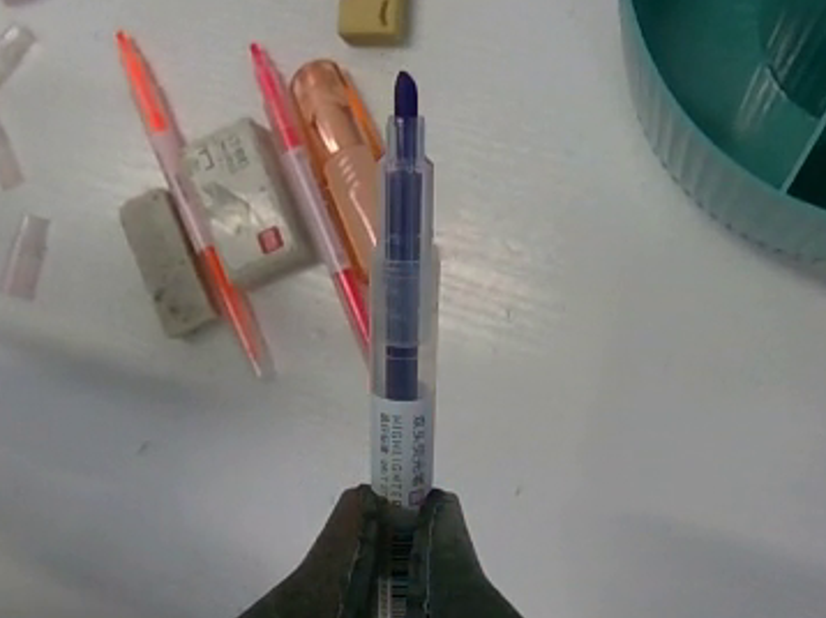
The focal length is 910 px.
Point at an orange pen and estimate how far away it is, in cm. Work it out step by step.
Position in the image: (153, 104)
Endpoints: (122, 30), (261, 377)
Span in pixels = sqrt((261 - 122)^2 + (377 - 30)^2) = 374 px
Actual span: about 14.4 cm
Distance = focal length * actual span / span in pixels = 910 * 14.4 / 374 = 35.0 cm
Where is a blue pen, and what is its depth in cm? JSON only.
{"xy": [404, 264], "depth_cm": 12.6}
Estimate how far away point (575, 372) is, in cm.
31.5
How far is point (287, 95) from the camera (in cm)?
33.3
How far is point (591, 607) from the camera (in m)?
0.32
